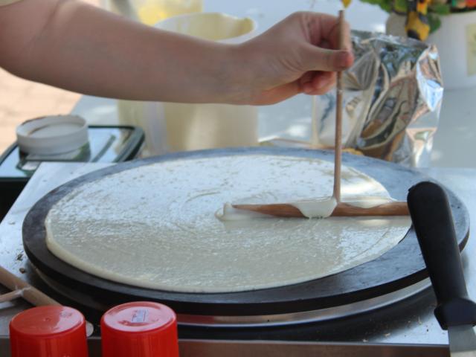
I need the actual distance from the wooden stick at 339,115 to the white jar lid at 52,134, not the on-screen one.
Answer: Approximately 477 millimeters.
Say how far the plastic jug at 190,115 is from the round crepe at 206,247.
Answer: Approximately 411 millimeters.
distance from camera to the crepe griddle at 261,300?
Answer: Approximately 923 millimeters.
Next: the plastic jug at 190,115 or the wooden stick at 339,115, which is closer to the camera?
Answer: The wooden stick.
